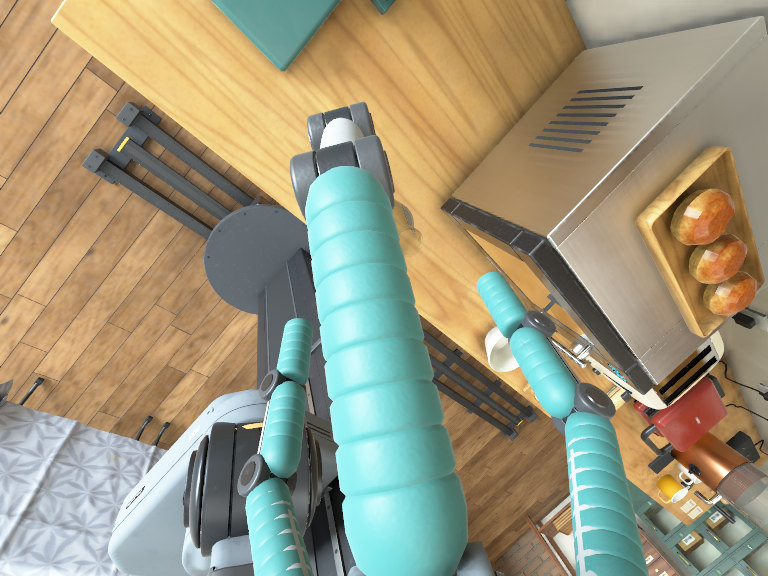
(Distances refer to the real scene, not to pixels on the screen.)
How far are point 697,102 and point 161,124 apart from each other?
4.820 feet

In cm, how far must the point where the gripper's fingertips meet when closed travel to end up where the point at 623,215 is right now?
46.1

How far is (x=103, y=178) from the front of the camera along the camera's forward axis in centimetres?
125.7

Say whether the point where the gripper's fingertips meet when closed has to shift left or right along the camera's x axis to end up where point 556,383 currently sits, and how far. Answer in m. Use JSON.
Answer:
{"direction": "right", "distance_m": 0.066}

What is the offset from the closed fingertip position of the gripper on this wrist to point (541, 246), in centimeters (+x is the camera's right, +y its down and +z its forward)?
(20.9, -4.3, 29.3)

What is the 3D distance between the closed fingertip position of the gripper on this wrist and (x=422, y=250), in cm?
58.3

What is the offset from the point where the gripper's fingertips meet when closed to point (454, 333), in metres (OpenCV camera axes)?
(0.175, 0.124, 0.700)

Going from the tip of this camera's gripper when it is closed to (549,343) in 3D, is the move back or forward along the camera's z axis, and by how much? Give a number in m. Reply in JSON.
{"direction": "back", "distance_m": 0.024}

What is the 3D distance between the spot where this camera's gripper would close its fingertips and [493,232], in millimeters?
413

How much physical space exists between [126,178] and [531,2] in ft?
4.382

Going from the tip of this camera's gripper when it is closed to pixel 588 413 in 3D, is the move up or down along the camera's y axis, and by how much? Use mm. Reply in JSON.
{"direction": "down", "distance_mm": 56}

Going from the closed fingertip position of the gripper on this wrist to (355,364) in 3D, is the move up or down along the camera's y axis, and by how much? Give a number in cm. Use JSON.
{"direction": "down", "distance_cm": 2.2}

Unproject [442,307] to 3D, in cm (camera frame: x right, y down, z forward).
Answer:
(13.7, 4.6, 83.0)

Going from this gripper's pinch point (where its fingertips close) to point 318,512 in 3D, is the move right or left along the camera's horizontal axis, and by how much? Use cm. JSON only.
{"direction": "left", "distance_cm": 9.6}

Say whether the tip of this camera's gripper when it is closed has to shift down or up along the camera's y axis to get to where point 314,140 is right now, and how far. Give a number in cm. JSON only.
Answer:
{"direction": "up", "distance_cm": 2.9}

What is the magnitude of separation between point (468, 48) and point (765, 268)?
0.668m

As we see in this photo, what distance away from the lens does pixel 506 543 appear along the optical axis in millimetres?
3462

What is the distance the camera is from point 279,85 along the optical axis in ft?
1.798

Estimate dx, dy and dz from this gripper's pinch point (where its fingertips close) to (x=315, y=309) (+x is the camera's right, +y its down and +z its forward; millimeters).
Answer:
(-178, 68, 750)

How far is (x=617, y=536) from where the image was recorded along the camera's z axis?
3.50 inches
